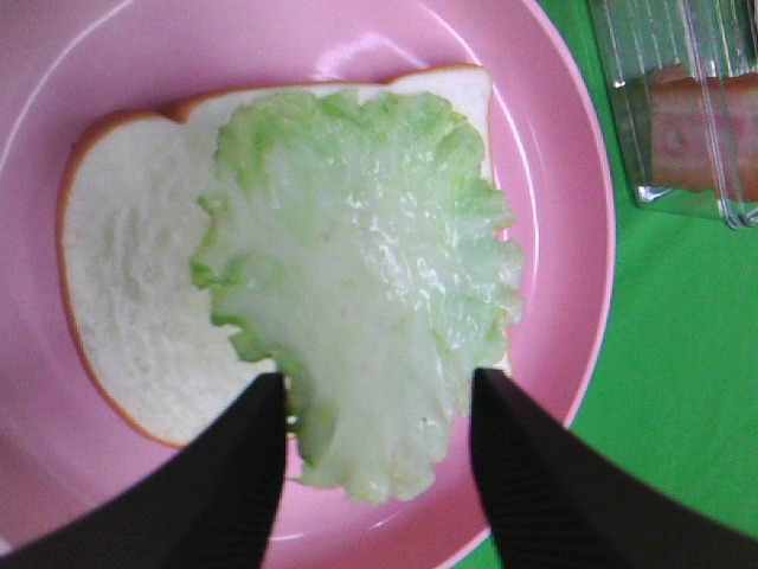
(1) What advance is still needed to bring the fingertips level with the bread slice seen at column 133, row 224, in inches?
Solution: For the fingertips to be even with the bread slice seen at column 133, row 224, the arm must advance 1.6 in.
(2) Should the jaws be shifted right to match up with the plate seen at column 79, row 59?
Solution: No
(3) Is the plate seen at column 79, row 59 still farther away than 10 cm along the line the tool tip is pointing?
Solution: No
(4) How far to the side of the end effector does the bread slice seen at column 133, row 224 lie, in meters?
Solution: Taken left-right from the claw, the bread slice seen at column 133, row 224 is located 0.060 m to the left.
